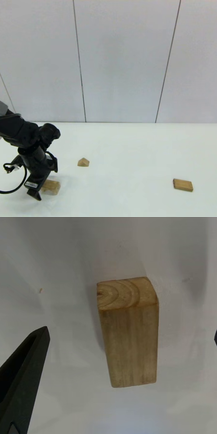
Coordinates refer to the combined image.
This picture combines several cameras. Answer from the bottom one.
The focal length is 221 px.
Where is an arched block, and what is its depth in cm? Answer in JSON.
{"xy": [129, 332], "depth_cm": 11.3}
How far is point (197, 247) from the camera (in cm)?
11.8
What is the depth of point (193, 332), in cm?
15.8
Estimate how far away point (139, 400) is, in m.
0.207
